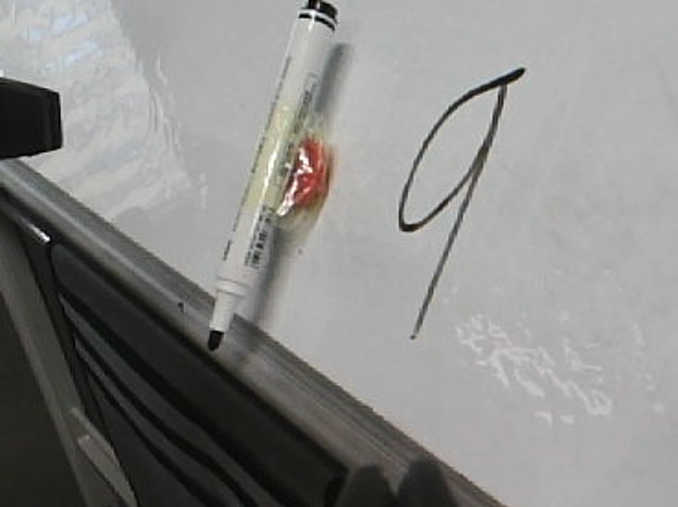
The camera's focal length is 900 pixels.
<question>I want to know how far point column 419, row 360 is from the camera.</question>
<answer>11.3 in.</answer>
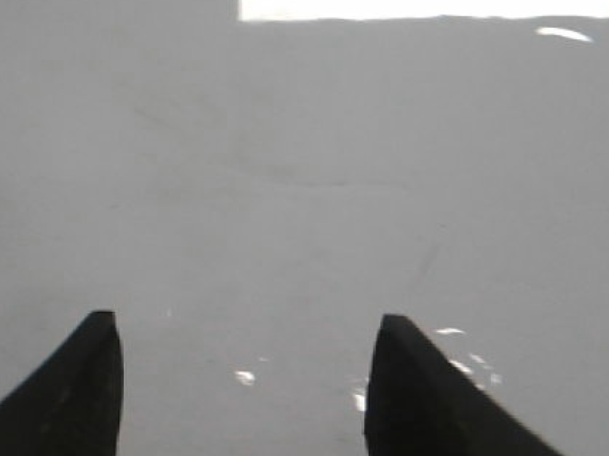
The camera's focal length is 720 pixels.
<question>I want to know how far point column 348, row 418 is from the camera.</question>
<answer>7.9 in.</answer>
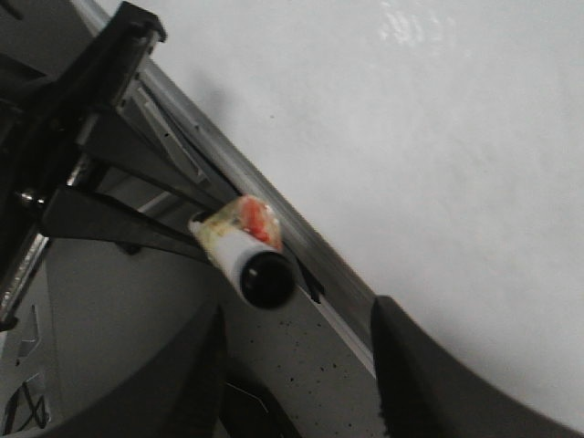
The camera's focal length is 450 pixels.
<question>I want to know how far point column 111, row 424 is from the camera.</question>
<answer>2.5 in.</answer>
